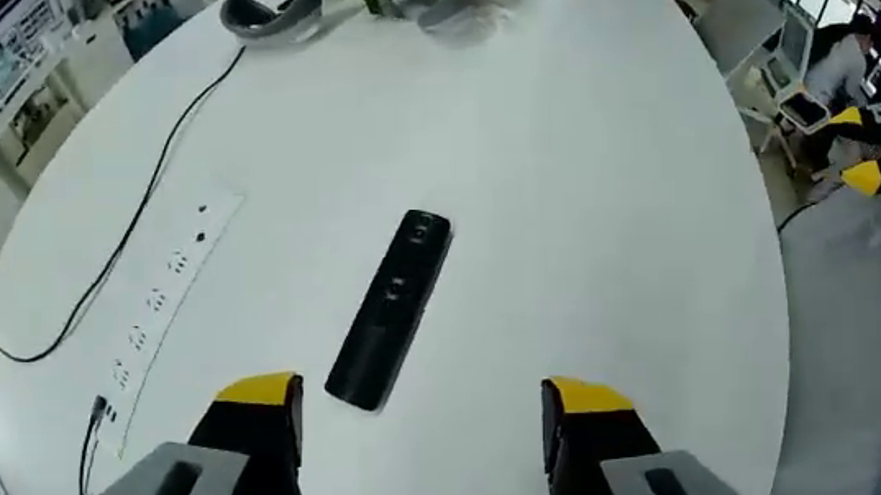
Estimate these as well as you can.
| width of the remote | 4 centimetres |
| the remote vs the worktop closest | the remote |
